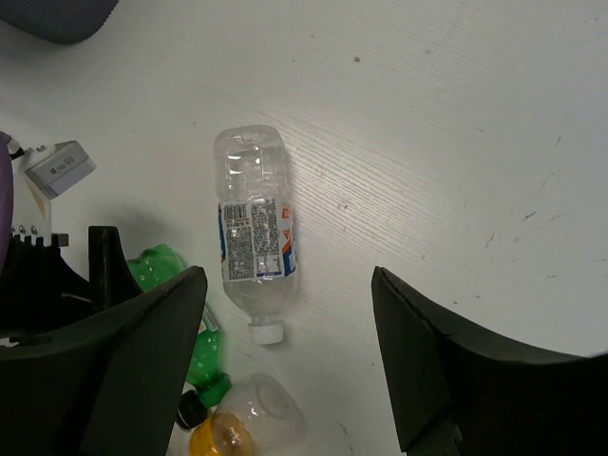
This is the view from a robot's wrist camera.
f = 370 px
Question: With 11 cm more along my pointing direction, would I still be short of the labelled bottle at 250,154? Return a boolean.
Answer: True

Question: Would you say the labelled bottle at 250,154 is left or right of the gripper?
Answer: Looks like left.

